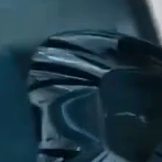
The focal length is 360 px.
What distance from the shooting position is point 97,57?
0.431 ft

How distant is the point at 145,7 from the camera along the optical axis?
0.220 meters

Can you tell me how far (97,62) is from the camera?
132 mm

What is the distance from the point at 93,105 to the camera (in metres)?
0.135

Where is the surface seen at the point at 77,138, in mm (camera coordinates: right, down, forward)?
(-1, 21, 140)

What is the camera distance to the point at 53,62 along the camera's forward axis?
0.140 metres

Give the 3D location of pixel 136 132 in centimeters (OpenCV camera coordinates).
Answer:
(1.9, 1.8, 12.6)

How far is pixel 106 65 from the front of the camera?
13.0cm

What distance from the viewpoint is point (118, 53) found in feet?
0.414

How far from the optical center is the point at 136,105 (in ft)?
0.410

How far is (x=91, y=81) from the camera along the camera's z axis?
133 millimetres
